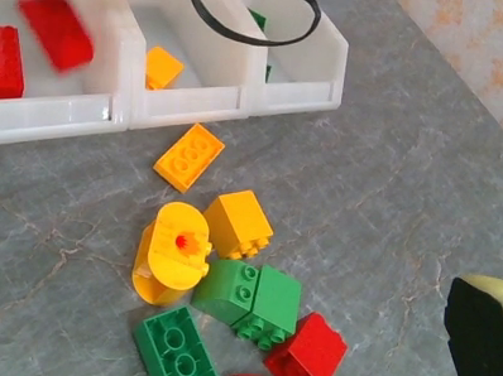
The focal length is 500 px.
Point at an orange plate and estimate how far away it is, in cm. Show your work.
Location: (188, 154)
Edges: (175, 143), (204, 172)
Size in pixels = √((204 - 175)² + (172 - 143)²) = 41 px
Real size ≈ 3.4 cm
Distance = focal length · real size / size in pixels = 500 · 3.4 / 41 = 41.5 cm
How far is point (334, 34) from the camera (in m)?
0.497
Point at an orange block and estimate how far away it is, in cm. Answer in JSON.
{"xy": [238, 222], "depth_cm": 35.7}
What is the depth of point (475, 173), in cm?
59.8
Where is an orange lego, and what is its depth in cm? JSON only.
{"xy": [163, 66], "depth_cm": 42.4}
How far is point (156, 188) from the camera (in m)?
0.385
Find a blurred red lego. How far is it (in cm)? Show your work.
Location: (57, 30)
Edges: (37, 40), (79, 15)
Size in pixels = √((79 - 37)² + (40 - 15)²) = 49 px
Real size ≈ 3.8 cm
Distance = focal length · real size / size in pixels = 500 · 3.8 / 49 = 38.8 cm
